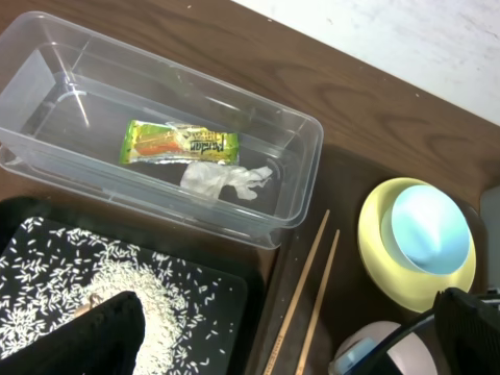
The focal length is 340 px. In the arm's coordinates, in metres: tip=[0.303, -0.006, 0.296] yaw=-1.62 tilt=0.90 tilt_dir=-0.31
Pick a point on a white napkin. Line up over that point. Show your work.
White napkin: pixel (206, 176)
Spot straight below the gripper: (196, 325)
Error right in the image: about -0.008 m, after correcting for the viewing angle (in raw pixels, the point is right of the landing spot)
Error up in the image: about 0.158 m
Image right, in the arm's axes = (cos(yaw), sin(yaw)) = (cos(-1.62), sin(-1.62)) = (-0.049, -0.999)
Image up, in the arm's axes = (-sin(yaw), cos(yaw)) = (0.999, -0.049)
Move = error right * image right + error up * image up = -0.008 * (-0.049, -0.999) + 0.158 * (0.999, -0.049) = (0.158, 0.000) m
Goal = tip + move = (0.303, -0.006) + (0.158, 0.000) = (0.461, -0.006) m
Length of the move = sqrt(0.158^2 + 0.000^2) = 0.158 m
Lined up already (within 0.02 m)? 0.158 >= 0.02, so no
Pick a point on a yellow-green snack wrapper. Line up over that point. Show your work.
Yellow-green snack wrapper: pixel (172, 142)
Spot straight below the gripper: (196, 325)
Error right in the image: about -0.052 m
Error up in the image: about 0.204 m
Image right, in the arm's axes = (cos(yaw), sin(yaw)) = (cos(-1.62), sin(-1.62)) = (-0.049, -0.999)
Image up, in the arm's axes = (-sin(yaw), cos(yaw)) = (0.999, -0.049)
Move = error right * image right + error up * image up = -0.052 * (-0.049, -0.999) + 0.204 * (0.999, -0.049) = (0.206, 0.042) m
Goal = tip + move = (0.303, -0.006) + (0.206, 0.042) = (0.509, 0.036) m
Length of the move = sqrt(0.206^2 + 0.042^2) = 0.210 m
Lined up already (within 0.02 m)? 0.210 >= 0.02, so no
